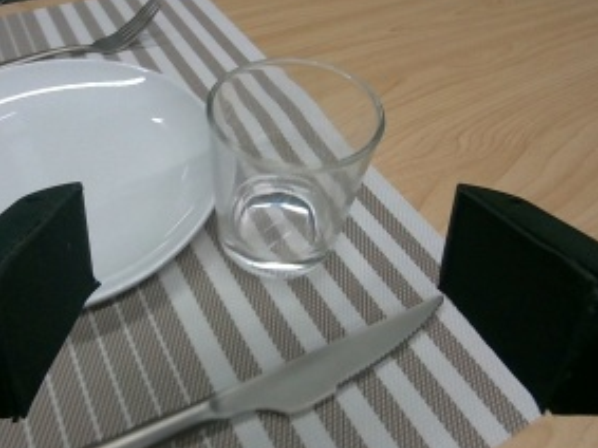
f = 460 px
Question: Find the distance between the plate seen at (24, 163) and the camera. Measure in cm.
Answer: Maybe 25.7 cm.

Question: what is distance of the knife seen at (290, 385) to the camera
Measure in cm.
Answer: 19.8 cm from the camera.

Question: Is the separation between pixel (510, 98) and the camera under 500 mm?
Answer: yes

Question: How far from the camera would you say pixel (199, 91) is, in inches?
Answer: I'd estimate 12.9 in.

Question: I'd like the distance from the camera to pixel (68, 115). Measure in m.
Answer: Close to 0.288 m.

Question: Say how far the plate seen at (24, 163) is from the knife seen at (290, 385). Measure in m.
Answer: Around 0.203 m.

